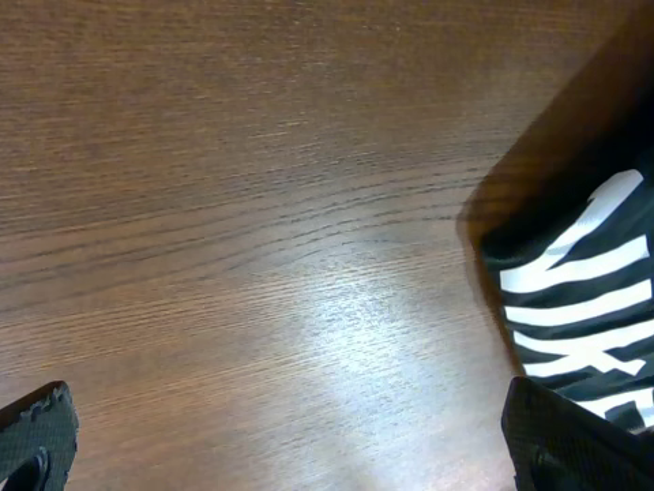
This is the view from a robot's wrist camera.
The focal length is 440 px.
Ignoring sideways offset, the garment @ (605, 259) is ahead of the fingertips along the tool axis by 6.6 in.
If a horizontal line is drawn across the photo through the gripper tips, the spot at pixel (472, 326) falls above it.
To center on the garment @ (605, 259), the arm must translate right.
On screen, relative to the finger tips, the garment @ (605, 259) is higher.
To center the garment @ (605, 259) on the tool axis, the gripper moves 7.5 in right and 2.1 in down.
